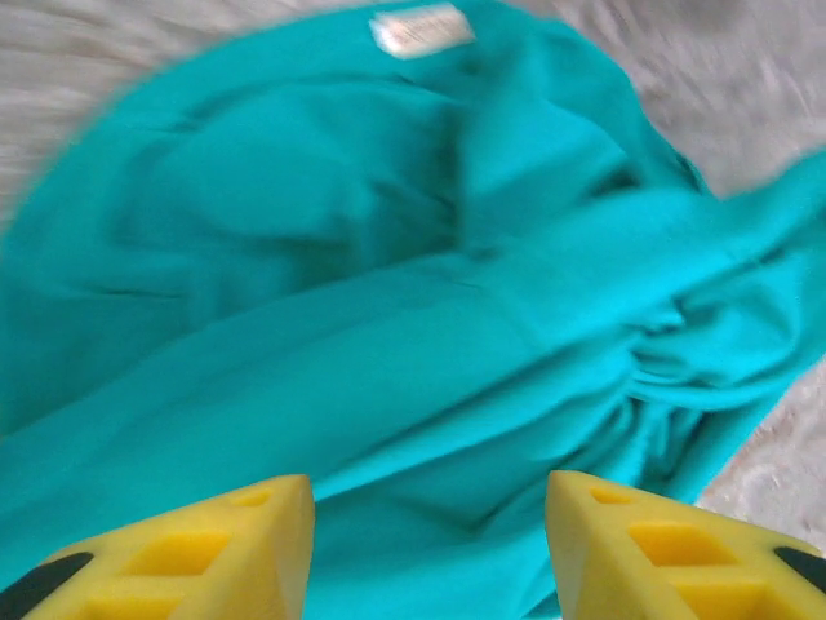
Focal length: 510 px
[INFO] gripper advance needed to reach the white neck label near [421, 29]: 18.5 cm
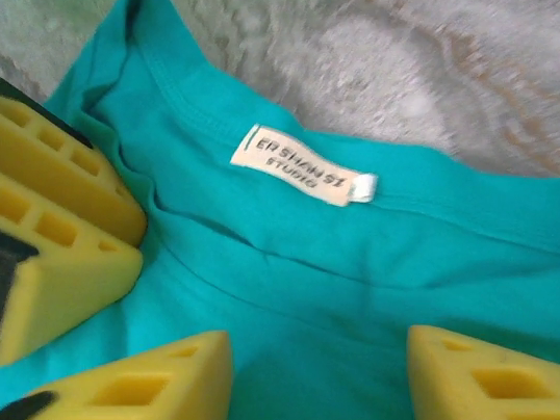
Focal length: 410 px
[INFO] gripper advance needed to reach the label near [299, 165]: 5.5 cm
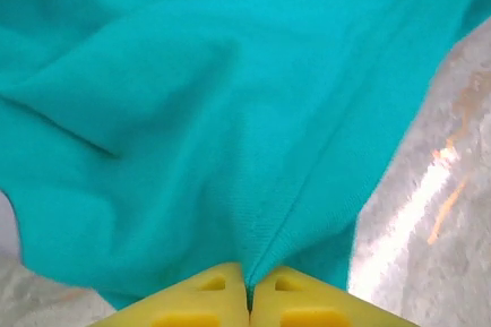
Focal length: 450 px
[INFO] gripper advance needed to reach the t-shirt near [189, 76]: 7.7 cm
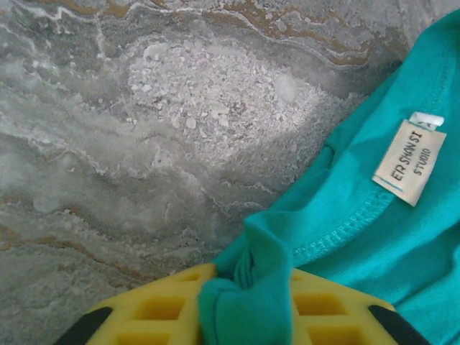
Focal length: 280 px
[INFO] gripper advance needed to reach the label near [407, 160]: 2.1 cm
